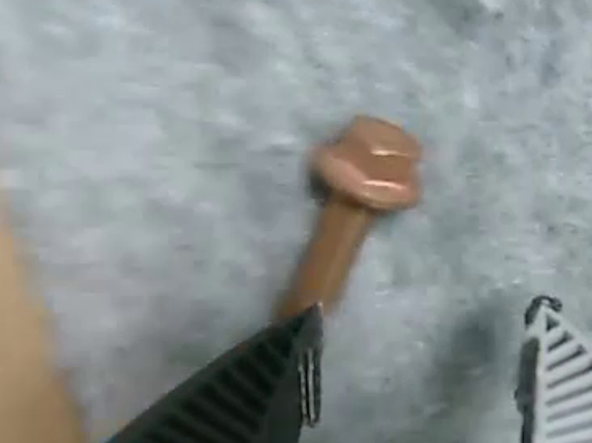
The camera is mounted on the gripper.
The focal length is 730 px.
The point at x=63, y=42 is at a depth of 145mm.
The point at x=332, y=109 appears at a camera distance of 136mm.
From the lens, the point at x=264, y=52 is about 135mm away.
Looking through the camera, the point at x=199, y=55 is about 139mm away.
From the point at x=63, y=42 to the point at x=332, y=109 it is 54mm.
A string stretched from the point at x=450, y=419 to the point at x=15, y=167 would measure 105mm.
